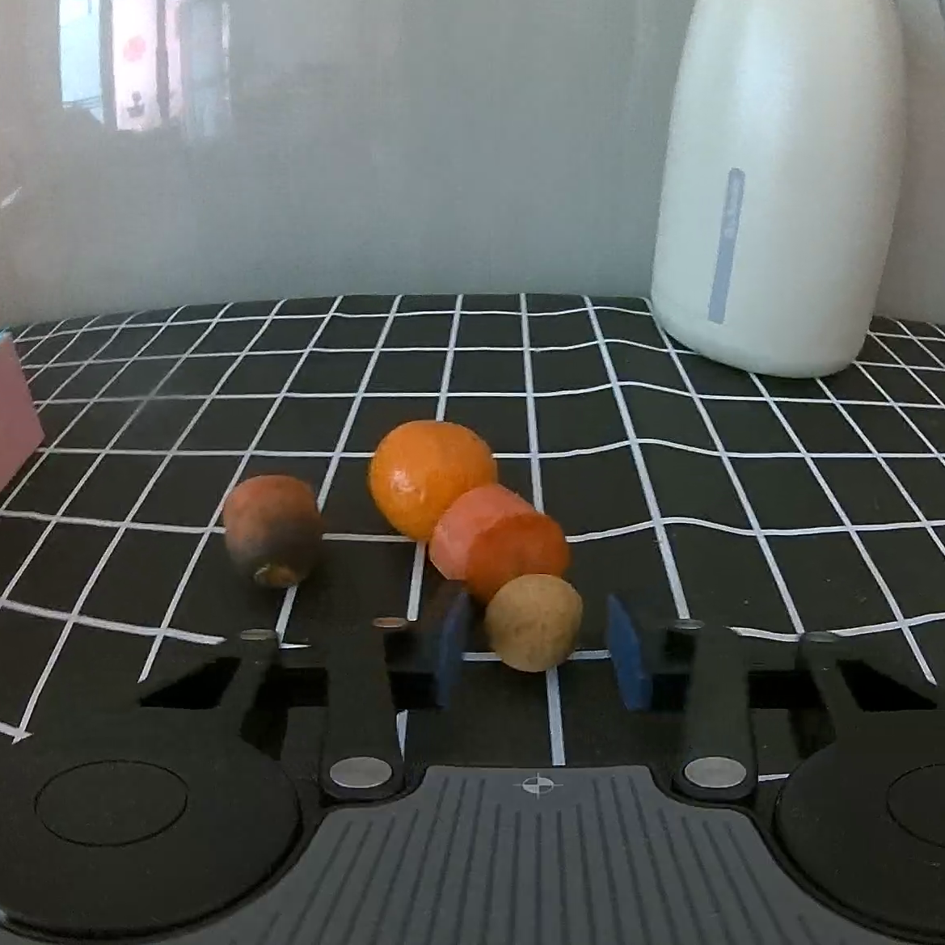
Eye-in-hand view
Prompt: When you look at this picture and think about how far things are from the camera, which would you say is nearer, the white grid at [863, 501] or the dull brown oval fruit at [273, 529]? Answer in a sentence.
Response: That's the dull brown oval fruit.

Prompt: What's the small tan round fruit at [533, 622]'s width? Tell me briefly.
Response: Around 2 centimetres across.

Prompt: Which one is deeper in the image, the small tan round fruit at [533, 622] or the round orange mandarin at [431, 485]? Answer in a sentence.
Response: The round orange mandarin, it's more distant.

